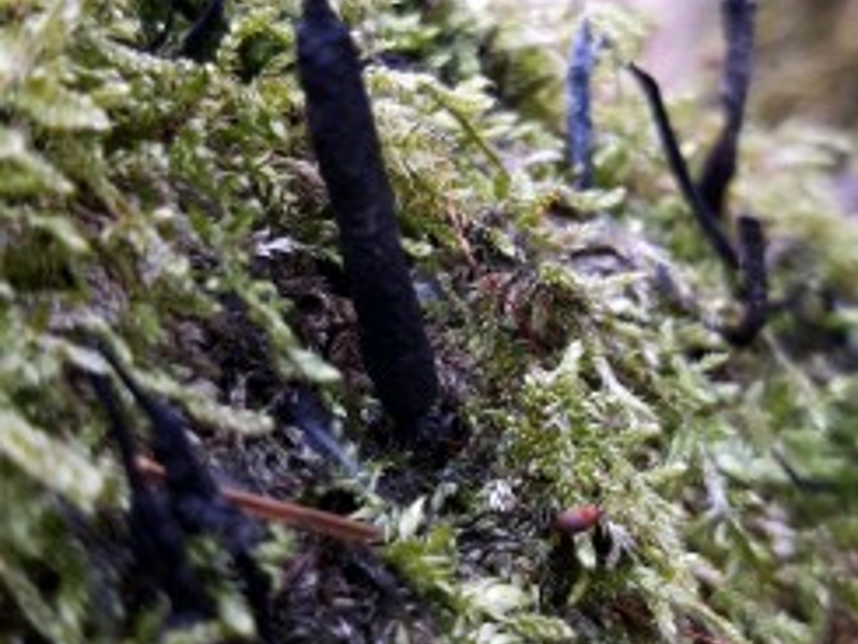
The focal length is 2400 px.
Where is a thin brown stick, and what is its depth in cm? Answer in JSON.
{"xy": [285, 512], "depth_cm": 19.0}
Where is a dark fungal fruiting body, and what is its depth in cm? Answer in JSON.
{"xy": [362, 208], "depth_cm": 19.6}
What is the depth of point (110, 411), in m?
0.18
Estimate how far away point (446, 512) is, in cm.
20.6
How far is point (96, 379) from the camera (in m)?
0.18
